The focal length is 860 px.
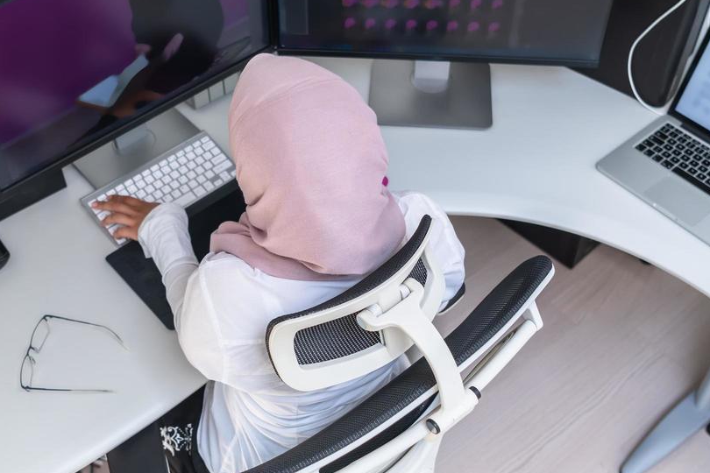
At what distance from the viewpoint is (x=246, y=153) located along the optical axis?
1.15 m

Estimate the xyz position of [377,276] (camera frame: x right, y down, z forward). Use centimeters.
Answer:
(3, 5, 106)

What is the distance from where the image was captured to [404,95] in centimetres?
177

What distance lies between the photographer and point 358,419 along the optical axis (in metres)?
1.08

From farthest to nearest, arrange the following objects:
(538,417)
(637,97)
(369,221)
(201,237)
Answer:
(538,417) > (637,97) > (201,237) > (369,221)

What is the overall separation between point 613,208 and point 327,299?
2.16 ft

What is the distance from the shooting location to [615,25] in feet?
5.70

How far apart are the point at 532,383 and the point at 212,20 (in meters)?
1.19

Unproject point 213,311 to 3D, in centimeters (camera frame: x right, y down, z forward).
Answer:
(-19, 10, 117)

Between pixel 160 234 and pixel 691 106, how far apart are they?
102 centimetres

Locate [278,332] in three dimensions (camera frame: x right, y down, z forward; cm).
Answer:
(-10, 12, 107)

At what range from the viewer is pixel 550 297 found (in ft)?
7.57

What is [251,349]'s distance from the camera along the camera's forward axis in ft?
3.89

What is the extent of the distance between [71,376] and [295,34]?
0.76 m

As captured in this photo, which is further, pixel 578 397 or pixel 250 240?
pixel 578 397

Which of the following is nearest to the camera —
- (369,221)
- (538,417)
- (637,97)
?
(369,221)

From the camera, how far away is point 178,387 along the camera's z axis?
133cm

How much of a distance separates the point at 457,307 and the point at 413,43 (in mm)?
874

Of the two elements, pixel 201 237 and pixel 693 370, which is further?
pixel 693 370

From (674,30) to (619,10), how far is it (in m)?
0.11

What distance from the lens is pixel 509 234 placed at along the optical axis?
242cm

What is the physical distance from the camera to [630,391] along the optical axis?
84.7 inches

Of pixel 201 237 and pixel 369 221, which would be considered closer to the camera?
pixel 369 221
